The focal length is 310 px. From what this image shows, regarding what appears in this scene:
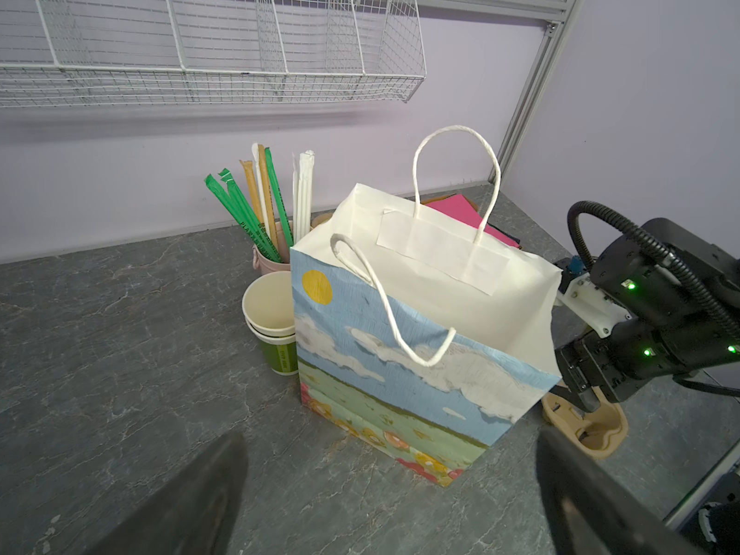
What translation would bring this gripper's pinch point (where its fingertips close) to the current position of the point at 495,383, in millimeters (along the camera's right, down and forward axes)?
(87, 22, 128)

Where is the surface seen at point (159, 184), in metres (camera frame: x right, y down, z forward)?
(-0.383, -0.160, 0.589)

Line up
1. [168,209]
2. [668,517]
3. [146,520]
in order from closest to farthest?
[146,520] → [668,517] → [168,209]

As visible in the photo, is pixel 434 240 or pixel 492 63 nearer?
pixel 434 240

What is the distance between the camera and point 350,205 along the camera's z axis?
317 mm

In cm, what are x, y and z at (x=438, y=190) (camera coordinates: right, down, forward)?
(20.0, -23.4, 88.2)

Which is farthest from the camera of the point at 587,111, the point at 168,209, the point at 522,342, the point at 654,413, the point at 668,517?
the point at 587,111

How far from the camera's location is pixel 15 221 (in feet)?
1.761

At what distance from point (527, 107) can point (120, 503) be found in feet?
3.417

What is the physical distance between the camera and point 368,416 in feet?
1.176

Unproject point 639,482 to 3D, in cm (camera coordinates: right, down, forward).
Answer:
(37.0, 26.1, 41.1)

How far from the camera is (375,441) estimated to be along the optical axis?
0.398 m

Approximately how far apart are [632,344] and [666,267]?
0.102 metres

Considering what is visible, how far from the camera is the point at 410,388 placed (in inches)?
10.73

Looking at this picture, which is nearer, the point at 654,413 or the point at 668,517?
the point at 668,517

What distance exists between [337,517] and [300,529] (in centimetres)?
4.1

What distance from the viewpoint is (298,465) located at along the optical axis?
0.390 meters

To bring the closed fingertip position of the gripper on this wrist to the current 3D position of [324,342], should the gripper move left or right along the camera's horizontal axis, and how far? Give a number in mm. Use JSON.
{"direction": "left", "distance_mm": 45}

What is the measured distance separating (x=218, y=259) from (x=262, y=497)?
15.13 inches

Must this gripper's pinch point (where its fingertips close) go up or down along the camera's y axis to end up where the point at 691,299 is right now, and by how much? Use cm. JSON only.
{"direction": "up", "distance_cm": 3.4}

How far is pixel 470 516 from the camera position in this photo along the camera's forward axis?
1.216 feet

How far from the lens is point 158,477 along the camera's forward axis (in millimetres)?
369

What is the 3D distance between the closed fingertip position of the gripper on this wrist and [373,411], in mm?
263

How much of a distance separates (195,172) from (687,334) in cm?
72.6

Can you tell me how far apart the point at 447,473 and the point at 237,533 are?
0.235 meters

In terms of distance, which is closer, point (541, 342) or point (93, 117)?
point (541, 342)

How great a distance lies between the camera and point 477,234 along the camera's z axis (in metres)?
0.290
